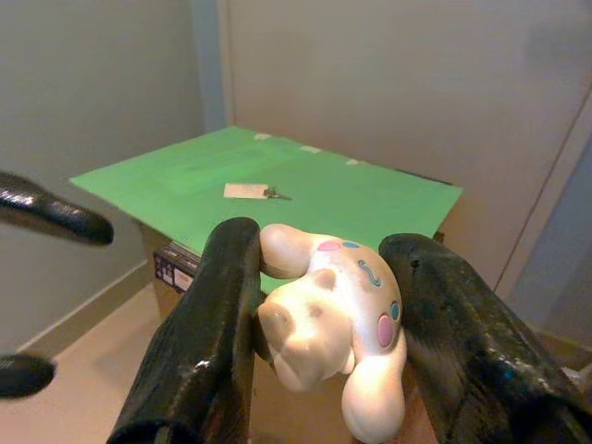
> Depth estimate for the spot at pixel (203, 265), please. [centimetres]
Roughly 8.0 centimetres from the viewpoint.
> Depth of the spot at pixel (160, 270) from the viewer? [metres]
0.539 metres, roughly.
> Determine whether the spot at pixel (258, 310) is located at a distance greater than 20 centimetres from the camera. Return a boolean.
False
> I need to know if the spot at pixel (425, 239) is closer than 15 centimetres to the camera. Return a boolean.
True
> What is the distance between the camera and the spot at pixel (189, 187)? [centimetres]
Roughly 69.0 centimetres from the viewpoint.
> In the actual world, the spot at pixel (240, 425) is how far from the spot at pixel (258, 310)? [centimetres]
About 2.4 centimetres.
